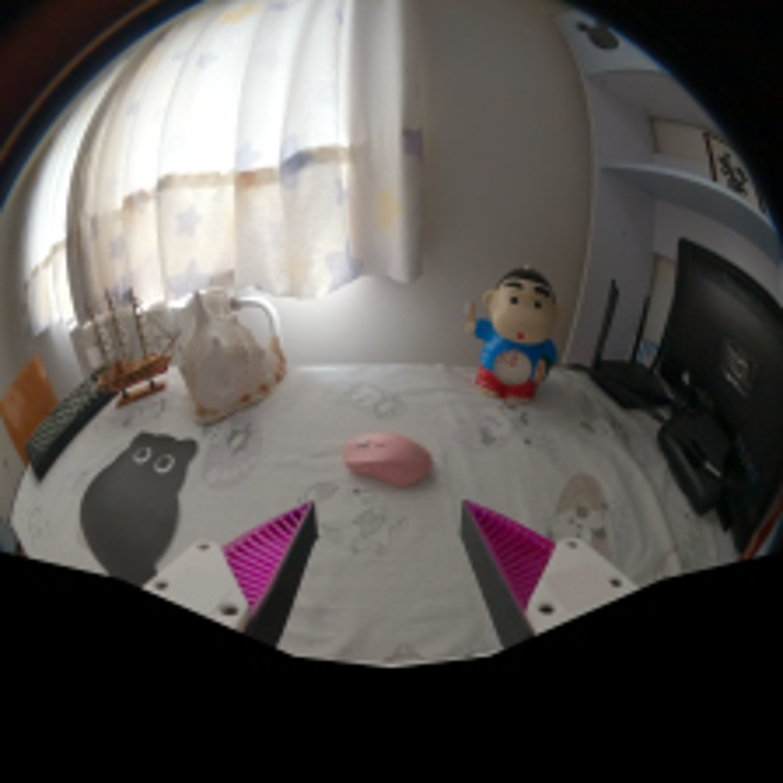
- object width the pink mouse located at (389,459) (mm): 61
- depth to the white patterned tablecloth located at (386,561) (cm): 27.7
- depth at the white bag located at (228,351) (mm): 420
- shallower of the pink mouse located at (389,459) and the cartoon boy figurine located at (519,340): pink mouse
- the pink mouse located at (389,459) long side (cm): 10.7
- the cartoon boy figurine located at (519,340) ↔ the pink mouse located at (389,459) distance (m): 0.267
